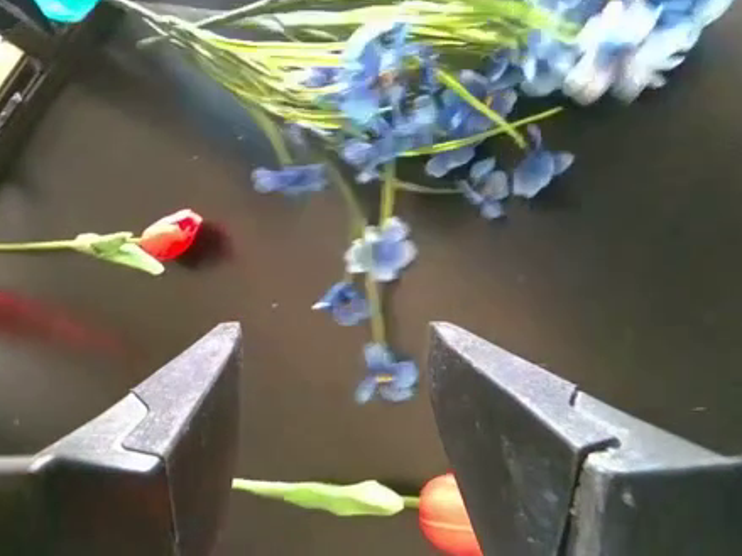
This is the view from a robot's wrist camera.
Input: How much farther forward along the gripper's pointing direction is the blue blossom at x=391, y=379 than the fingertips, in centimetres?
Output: 15.3 centimeters
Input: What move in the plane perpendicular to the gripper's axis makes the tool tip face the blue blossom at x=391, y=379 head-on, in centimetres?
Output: Right: 4.0 centimeters, down: 11.0 centimeters
